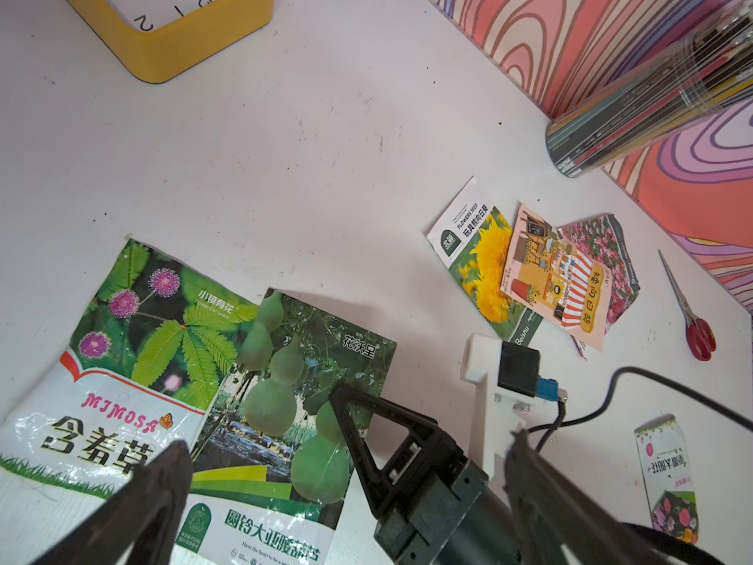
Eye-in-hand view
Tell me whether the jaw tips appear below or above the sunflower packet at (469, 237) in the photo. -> below
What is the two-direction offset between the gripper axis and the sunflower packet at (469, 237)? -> right by 142 millimetres and down by 34 millimetres
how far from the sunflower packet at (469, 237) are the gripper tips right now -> 312 millimetres
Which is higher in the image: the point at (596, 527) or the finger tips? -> the finger tips
